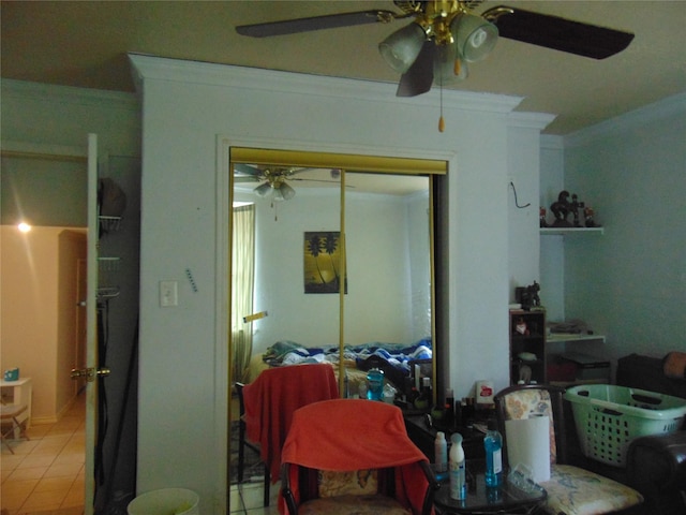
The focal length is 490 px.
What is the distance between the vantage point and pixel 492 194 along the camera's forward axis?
3.09 meters

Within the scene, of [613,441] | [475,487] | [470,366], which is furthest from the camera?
[470,366]

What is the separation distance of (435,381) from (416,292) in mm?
566

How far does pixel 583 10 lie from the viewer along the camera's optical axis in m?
2.06

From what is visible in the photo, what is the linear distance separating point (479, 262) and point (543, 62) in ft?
3.85

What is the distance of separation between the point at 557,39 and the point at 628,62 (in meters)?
1.23

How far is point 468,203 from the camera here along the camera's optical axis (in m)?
3.05

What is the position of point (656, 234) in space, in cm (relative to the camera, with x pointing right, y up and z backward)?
(214, 16, -335)

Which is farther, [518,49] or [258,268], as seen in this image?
[258,268]

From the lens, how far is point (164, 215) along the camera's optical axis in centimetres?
254

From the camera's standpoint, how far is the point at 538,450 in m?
2.24

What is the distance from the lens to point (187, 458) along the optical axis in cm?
253

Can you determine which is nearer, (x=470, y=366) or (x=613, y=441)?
(x=613, y=441)

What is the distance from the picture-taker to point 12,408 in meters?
4.39

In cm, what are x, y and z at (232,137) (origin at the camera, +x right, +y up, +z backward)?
(-60, 64, -263)

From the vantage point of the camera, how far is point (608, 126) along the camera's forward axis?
3633mm

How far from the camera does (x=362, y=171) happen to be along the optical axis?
2.95 meters

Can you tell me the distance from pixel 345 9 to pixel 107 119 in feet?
5.57

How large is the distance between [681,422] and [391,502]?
162cm

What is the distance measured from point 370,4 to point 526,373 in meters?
2.50

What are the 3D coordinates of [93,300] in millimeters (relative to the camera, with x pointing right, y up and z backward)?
(-1175, -205, -2309)

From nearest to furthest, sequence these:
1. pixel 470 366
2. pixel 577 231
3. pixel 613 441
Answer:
1. pixel 613 441
2. pixel 470 366
3. pixel 577 231

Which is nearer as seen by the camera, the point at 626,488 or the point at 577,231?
the point at 626,488
